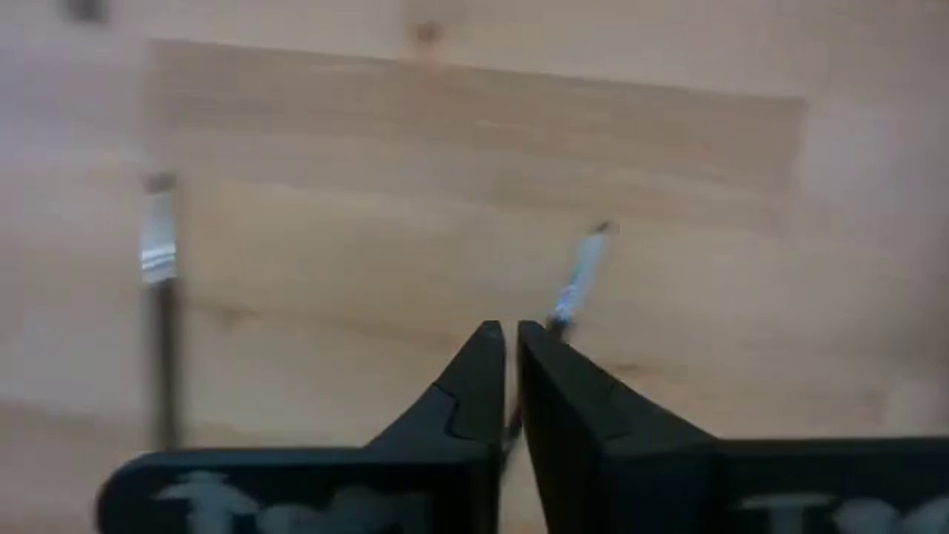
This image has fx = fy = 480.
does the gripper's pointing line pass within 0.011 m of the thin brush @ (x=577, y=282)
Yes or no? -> no
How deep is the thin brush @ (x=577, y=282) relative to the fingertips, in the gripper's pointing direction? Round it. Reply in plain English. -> Looking down the gripper's axis, the fingertips are behind the thin brush @ (x=577, y=282) by 0.05 m.
